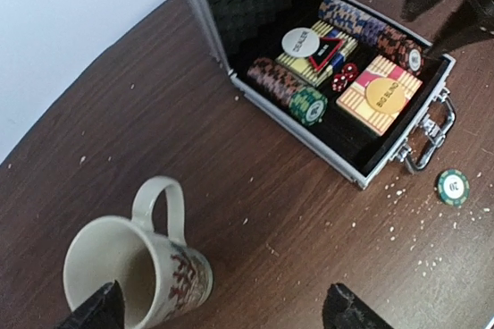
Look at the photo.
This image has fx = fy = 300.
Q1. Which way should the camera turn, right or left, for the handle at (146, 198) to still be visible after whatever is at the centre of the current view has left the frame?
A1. Left

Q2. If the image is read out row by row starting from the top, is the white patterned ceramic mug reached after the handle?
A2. Yes

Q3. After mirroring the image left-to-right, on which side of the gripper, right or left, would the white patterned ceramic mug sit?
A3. Right

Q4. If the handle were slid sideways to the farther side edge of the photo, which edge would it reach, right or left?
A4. Right

